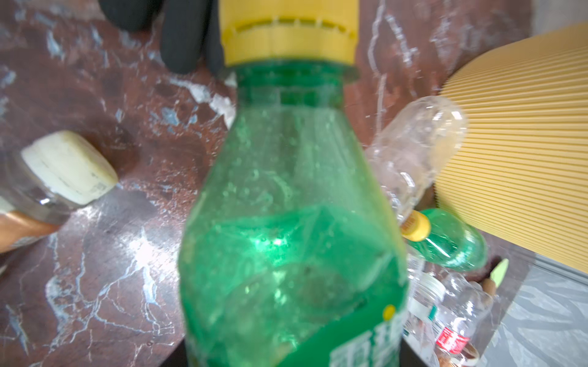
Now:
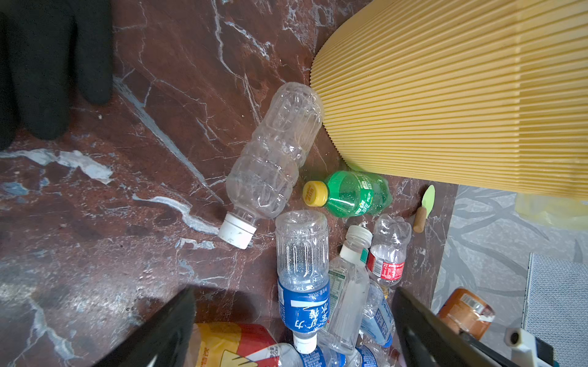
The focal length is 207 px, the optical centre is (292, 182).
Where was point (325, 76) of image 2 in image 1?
[460, 102]
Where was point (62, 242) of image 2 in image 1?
[185, 183]
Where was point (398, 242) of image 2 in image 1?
[469, 312]
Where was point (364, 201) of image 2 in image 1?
[463, 253]
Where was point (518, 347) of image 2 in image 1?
out of view
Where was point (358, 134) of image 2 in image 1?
[480, 177]
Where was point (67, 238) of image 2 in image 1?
[190, 182]
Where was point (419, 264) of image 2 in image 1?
hidden
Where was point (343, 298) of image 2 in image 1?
hidden
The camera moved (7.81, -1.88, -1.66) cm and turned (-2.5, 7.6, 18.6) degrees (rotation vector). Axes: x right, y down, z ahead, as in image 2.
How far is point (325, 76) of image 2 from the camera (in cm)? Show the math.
Match in image 1: (460, 102)
Lens distortion: small, but non-square pixels can throw off triangulation
Estimated depth ≈ 26.4 cm
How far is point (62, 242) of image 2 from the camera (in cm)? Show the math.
Match in image 1: (185, 183)
Lens distortion: small
Corrected for the turn = (185, 183) rotated by (2.5, -7.6, -18.6) degrees = (153, 215)
Parallax in x = 153 − 62 = 91 px
Pixels from centre = 153 − 292 = -139 px
Depth = (focal length × move right − pixels from centre × move ahead) / parallax = (207 × 7.81 − (-139) × (-1.66)) / 91 = (1616.67 − 230.74) / 91 = 1385.93 / 91 = 15.2 cm
